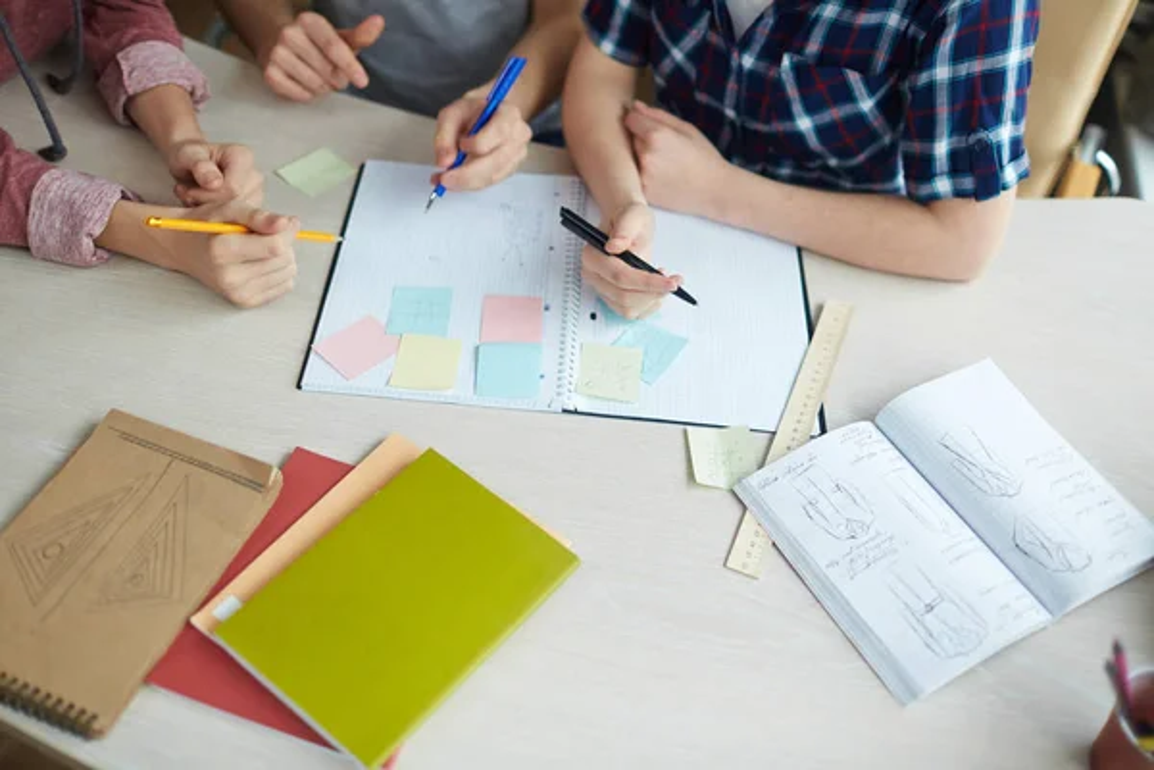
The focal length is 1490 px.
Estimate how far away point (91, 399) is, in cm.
108.0
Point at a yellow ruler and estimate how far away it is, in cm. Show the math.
Pixel: (795, 426)
Edges: (739, 570), (841, 303)
Size in pixels = √((841 − 739)² + (570 − 303)²) = 286 px
Actual size ≈ 21.2 cm
Depth = focal length × actual size ÷ size in pixels = 1490 × 21.2 ÷ 286 = 110.4 cm
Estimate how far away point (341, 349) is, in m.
1.12
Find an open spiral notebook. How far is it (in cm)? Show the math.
Pixel: (549, 270)
Edges: (337, 255), (806, 343)
Size in pixels = √((806 − 337)² + (343 − 255)²) = 477 px
Actual size ≈ 38.0 cm
Depth = focal length × actual size ÷ size in pixels = 1490 × 38.0 ÷ 477 = 118.7 cm
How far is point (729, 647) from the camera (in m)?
0.98
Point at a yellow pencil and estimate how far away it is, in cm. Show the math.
Pixel: (229, 230)
Edges: (145, 222), (339, 237)
Size in pixels = √((339 − 145)² + (237 − 222)²) = 195 px
Actual size ≈ 14.8 cm
Depth = focal length × actual size ÷ size in pixels = 1490 × 14.8 ÷ 195 = 113.1 cm
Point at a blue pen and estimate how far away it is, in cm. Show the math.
Pixel: (487, 112)
Edges: (426, 212), (520, 56)
Size in pixels = √((520 − 426)² + (212 − 56)²) = 182 px
Actual size ≈ 15.3 cm
Depth = focal length × actual size ÷ size in pixels = 1490 × 15.3 ÷ 182 = 125.3 cm
